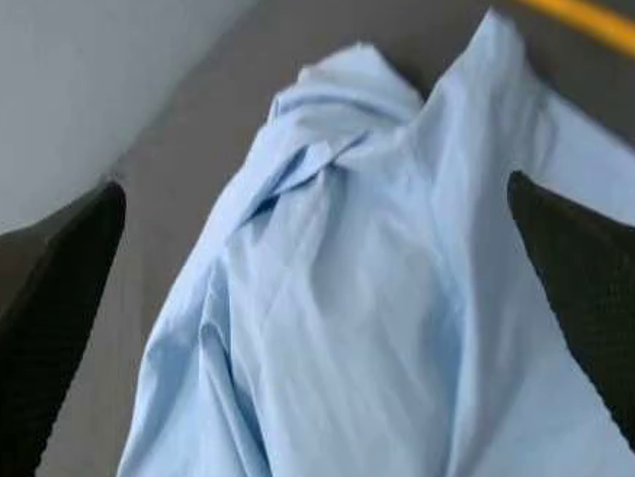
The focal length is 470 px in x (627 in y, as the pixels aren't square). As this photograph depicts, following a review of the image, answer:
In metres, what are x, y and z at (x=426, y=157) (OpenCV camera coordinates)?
(0.063, -0.036, 0.280)

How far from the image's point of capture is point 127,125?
27.14 inches

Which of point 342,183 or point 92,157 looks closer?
point 342,183

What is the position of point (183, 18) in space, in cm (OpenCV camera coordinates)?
(-17.1, -21.0, 57.8)

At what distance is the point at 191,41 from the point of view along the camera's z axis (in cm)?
60.3

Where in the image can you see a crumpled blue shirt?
(397, 342)

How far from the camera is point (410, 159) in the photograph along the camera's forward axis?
28.1 cm

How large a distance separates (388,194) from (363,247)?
2.9cm

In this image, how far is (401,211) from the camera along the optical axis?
28.7cm

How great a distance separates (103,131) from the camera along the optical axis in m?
0.690

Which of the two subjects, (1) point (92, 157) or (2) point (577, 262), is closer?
(2) point (577, 262)

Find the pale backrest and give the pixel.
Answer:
(19, 38)

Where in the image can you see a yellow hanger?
(570,10)

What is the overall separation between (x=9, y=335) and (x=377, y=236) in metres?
0.230

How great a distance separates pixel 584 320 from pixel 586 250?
1.1 centimetres

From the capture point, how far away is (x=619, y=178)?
0.266 metres

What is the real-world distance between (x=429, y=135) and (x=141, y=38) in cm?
45.2

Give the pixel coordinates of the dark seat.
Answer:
(237, 50)

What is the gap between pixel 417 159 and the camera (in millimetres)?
280

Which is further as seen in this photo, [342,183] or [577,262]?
[342,183]

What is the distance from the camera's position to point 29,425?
0.263 feet
